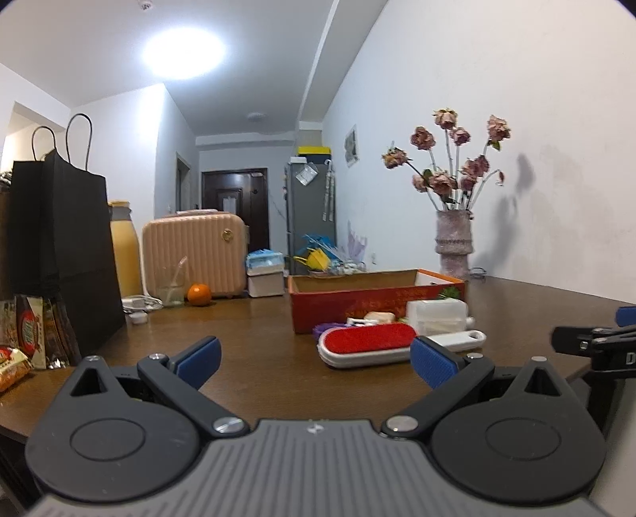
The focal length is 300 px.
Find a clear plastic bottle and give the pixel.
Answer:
(435, 313)

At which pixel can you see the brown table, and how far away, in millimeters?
(254, 346), 439 millimeters

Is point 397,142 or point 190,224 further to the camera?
point 397,142

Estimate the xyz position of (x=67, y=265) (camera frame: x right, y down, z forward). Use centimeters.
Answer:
(-37.8, 0.0, 33.0)

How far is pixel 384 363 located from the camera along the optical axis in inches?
14.01

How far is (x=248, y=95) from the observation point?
10.667ft

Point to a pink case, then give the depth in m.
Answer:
(195, 254), 0.766 m

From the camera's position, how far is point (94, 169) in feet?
8.069

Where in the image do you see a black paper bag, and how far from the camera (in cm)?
(67, 247), 33.6 cm

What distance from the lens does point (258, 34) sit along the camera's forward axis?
6.575ft

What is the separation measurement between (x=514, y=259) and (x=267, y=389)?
94.4 centimetres

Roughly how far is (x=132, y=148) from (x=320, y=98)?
2.260 m

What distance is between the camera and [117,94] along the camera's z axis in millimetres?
2435

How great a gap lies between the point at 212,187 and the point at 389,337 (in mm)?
5128

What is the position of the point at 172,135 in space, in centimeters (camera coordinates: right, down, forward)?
(-182.3, -164.4, 316.1)

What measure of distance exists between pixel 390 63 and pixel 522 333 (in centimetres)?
193.1

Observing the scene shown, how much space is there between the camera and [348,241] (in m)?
3.021

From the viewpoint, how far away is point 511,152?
81.2 cm

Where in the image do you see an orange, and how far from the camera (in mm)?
(198, 294), 705 mm

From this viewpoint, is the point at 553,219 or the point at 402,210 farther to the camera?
the point at 402,210

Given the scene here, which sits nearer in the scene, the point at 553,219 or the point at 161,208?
the point at 553,219

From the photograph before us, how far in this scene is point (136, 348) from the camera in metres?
0.407

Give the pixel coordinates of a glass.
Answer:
[172, 286]
